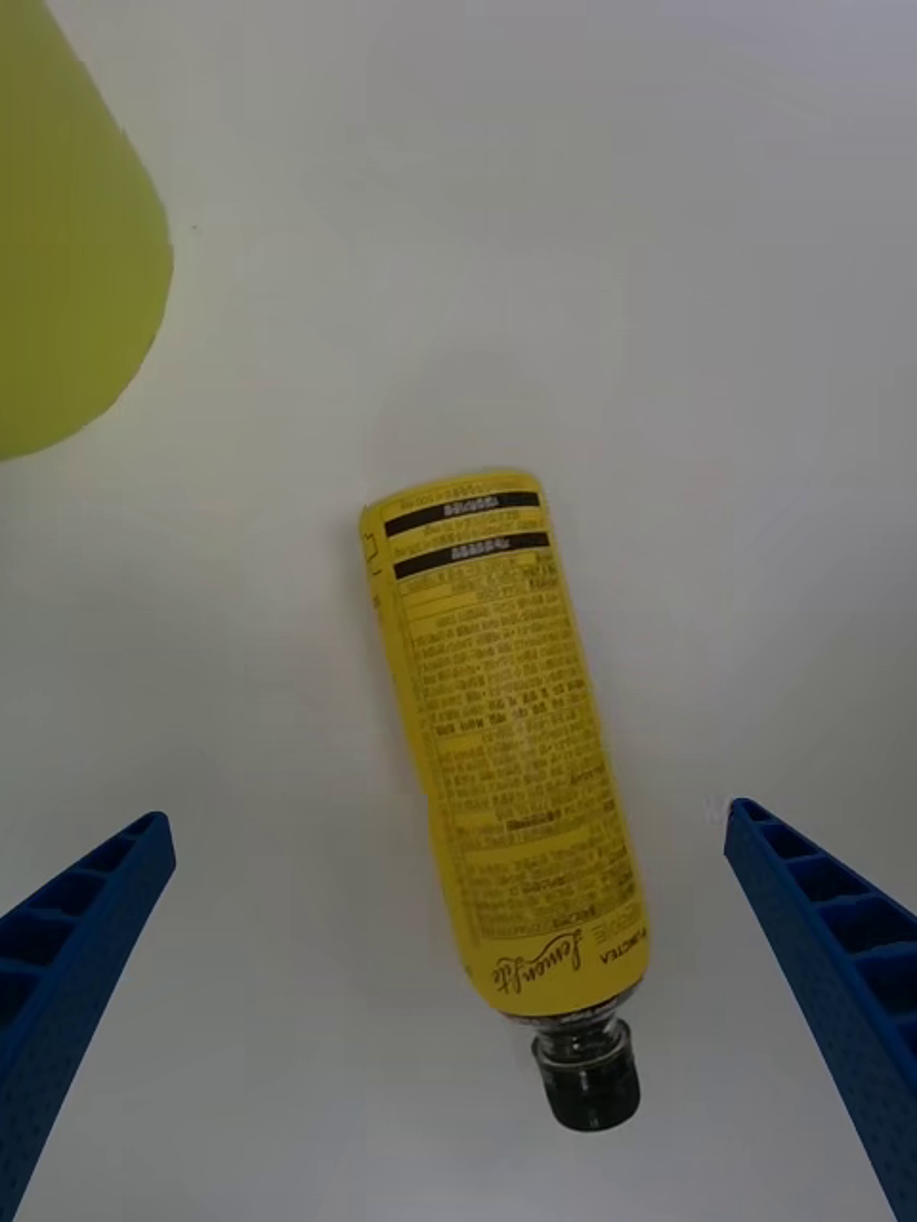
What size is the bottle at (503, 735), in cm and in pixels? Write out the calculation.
Real size ≈ 20.4 cm
Opposite edges: (440, 482), (602, 1130)
Size in the image = √((602 - 440)² + (1130 - 482)²) = 668 px
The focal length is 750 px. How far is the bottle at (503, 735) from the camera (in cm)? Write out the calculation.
Depth = focal length · real size / size in the image = 750 · 20.4 / 668 = 22.9 cm
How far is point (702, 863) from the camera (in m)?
0.265
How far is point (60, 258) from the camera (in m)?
0.223
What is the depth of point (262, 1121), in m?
0.278
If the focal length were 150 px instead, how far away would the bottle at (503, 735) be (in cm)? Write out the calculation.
Depth = focal length · real size / size in the image = 150 · 20.4 / 668 = 4.6 cm
